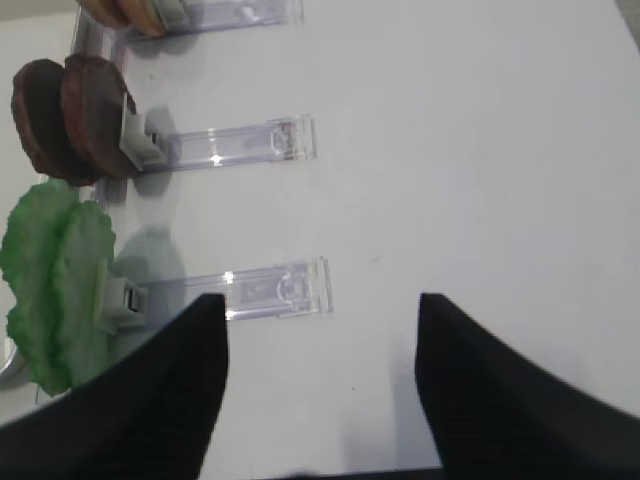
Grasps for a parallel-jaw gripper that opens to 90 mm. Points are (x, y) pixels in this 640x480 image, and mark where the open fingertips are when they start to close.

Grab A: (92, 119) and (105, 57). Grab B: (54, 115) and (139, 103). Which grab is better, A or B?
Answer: B

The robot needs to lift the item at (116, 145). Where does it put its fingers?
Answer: [[53, 119], [140, 101]]

